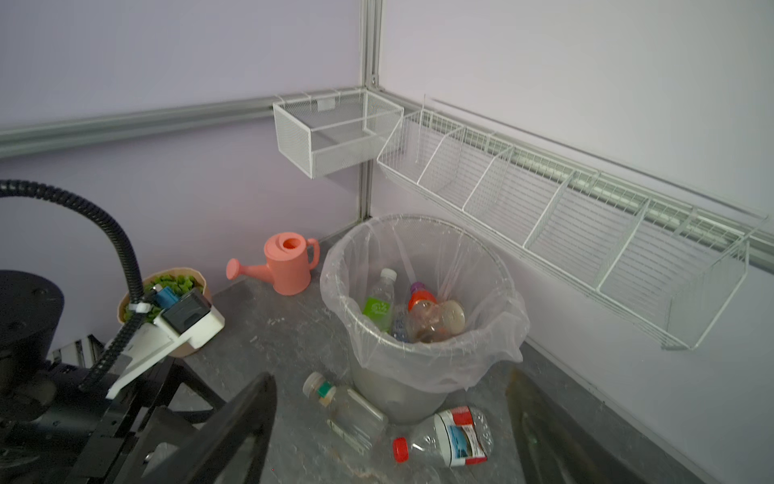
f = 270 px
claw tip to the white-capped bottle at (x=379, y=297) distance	0.446 metres
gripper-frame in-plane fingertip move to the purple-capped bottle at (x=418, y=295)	Right 0.057 metres and down 0.247 metres
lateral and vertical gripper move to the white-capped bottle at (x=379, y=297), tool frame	Left 0.017 metres and down 0.259 metres
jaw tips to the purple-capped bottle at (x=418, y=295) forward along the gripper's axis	0.352 metres
